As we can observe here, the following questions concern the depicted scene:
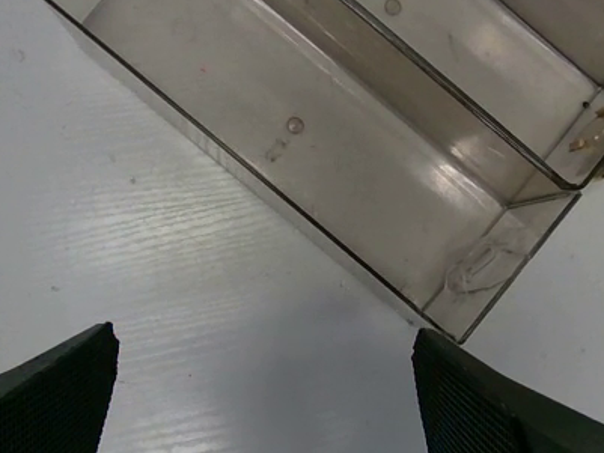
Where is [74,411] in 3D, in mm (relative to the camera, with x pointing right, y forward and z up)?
(-47, 119, -39)

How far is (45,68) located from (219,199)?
10.7cm

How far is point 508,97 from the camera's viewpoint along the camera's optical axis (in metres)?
0.309

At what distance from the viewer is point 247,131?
0.970ft

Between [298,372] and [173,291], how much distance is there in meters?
0.074

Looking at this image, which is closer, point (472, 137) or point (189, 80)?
point (472, 137)

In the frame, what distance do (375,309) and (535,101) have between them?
0.443 ft

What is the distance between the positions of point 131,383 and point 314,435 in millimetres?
94

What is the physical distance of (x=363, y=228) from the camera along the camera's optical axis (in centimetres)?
29.6

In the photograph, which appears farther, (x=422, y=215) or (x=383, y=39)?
(x=422, y=215)

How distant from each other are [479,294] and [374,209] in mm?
70

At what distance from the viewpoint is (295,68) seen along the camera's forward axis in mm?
300

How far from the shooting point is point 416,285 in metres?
0.296

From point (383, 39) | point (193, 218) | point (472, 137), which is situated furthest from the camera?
point (193, 218)

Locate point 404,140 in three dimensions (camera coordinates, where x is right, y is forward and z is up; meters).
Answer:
(0.051, 0.302, 0.043)

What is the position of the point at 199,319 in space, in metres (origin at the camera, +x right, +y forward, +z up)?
(-0.051, 0.289, -0.046)

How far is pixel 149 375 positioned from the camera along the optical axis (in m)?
0.285

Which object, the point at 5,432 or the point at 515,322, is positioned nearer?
the point at 5,432

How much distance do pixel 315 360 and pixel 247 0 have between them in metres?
0.183

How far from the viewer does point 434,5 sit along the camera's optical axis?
0.308 m

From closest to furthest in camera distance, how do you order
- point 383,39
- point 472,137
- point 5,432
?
point 5,432 < point 383,39 < point 472,137

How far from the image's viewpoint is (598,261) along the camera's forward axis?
307 millimetres

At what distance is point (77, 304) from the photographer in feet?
0.935
